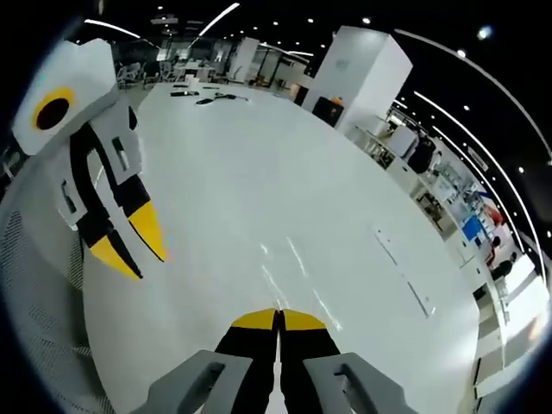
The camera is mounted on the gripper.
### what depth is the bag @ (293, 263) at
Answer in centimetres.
about 28.0 cm

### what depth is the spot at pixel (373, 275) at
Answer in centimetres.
about 32.4 cm

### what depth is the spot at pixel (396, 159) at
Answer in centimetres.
about 188.6 cm

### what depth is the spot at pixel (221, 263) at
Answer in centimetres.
about 23.6 cm

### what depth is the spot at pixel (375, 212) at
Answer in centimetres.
about 51.1 cm

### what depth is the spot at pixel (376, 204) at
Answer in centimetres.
about 55.2 cm

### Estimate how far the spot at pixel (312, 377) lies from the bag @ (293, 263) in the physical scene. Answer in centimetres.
about 23.5 cm

